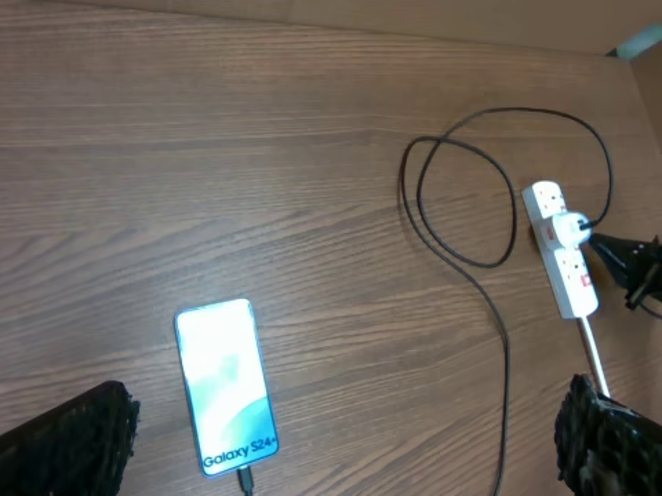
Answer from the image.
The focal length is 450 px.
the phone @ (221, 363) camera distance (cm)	44.4
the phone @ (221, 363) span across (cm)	7.3
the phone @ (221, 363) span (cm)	15.9
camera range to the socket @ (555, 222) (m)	0.631
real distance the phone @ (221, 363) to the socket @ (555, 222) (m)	0.480
